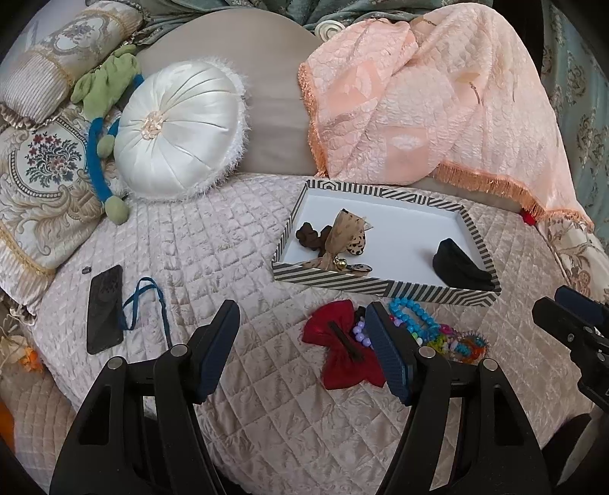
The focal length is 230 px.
Operator: Work out which of the red bow located at (342, 343) and the peach blanket located at (426, 102) is closer to the camera.
Robot: the red bow
Operator: Between the spot at pixel (255, 103) and the leopard-print bow located at (345, 238), which is nearer the lens?
Robot: the leopard-print bow located at (345, 238)
Operator: whats closer to the camera the spot at pixel (324, 102) or the striped tray located at (385, 287)
Robot: the striped tray located at (385, 287)
Operator: What distance separates the white round cushion located at (179, 128) from the camera?
Robot: 0.405 meters
